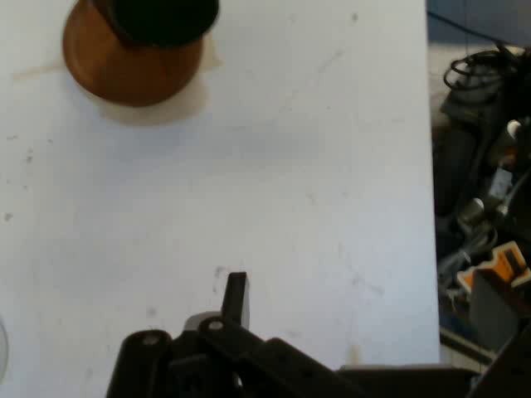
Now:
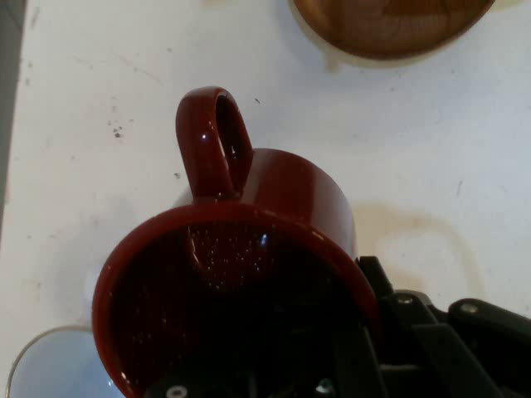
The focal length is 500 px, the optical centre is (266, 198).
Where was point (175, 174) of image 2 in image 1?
out of view
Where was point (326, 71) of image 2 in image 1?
[98, 114]
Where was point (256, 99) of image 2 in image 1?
[46, 138]
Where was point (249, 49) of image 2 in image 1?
[41, 104]
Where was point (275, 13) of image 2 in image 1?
[61, 79]
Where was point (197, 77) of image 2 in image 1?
[1, 127]
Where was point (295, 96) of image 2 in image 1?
[76, 133]
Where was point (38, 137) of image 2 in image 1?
out of view
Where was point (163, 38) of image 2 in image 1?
out of view
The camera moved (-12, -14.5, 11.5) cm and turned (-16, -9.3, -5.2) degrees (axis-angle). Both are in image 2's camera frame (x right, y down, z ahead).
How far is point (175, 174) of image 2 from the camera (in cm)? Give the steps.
Same point in image 1: out of view, so can't triangulate
Depth by eye: about 40.6 cm
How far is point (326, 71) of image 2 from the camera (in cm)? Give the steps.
Same point in image 1: (98, 114)
Lens distortion: small
Without the rotation = (98, 114) rotated by (16, 9.3, 5.2) degrees = (189, -47)
Parallax in x = 189 - 326 = -137 px
Pixels from centre = 189 - 266 = -77 px
Depth = (focal length * move right - pixels from centre * move ahead) / parallax = (500 * (-12) - (-77) * 11.5) / (-137) = (-6000 - (-885.5)) / (-137) = -5114.5 / (-137) = 37.3 cm
